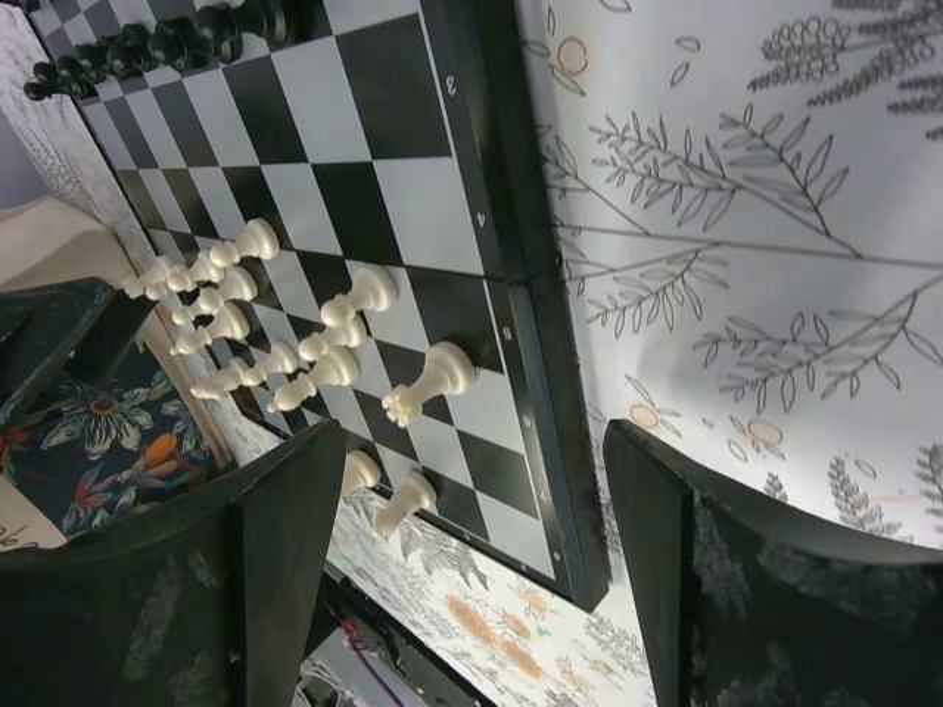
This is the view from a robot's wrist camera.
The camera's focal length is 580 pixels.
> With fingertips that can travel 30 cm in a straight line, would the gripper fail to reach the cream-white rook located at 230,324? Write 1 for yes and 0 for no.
0
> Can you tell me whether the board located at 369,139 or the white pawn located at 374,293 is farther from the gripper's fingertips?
The board
